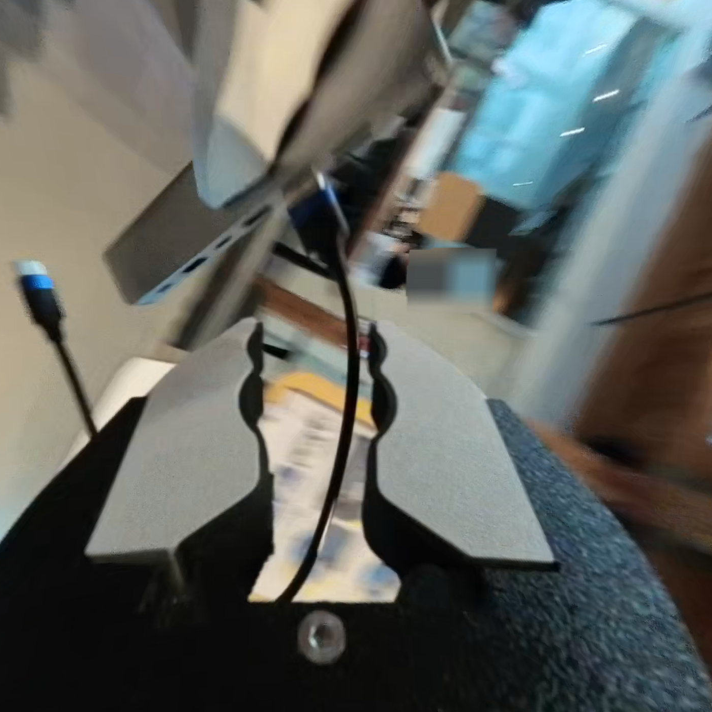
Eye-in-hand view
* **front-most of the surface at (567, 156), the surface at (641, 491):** surface at (641, 491)
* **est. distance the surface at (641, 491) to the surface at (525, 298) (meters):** 2.150
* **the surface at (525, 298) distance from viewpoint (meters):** 4.332
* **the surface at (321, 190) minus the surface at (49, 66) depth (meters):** -0.098
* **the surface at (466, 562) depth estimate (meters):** 0.065
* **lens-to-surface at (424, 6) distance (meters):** 0.087
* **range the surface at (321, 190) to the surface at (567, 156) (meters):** 5.294
